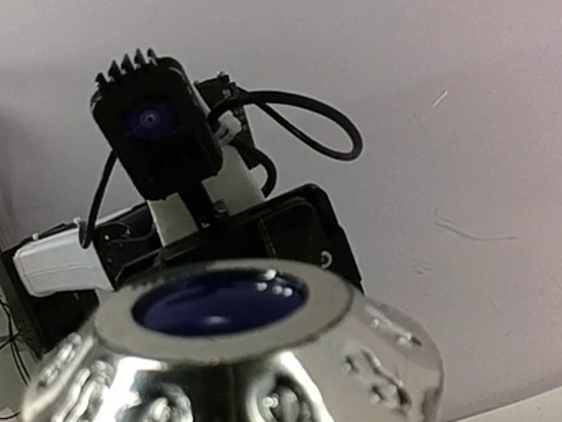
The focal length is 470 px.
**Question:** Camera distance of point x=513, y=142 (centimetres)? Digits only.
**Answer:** 54.8

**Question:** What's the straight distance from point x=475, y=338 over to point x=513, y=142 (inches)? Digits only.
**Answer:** 10.8

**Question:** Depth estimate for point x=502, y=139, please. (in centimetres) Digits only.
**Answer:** 54.9

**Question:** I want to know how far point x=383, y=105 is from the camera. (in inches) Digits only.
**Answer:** 22.0

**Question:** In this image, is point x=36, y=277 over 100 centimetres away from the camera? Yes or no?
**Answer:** no

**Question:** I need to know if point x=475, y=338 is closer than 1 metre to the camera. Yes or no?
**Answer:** yes

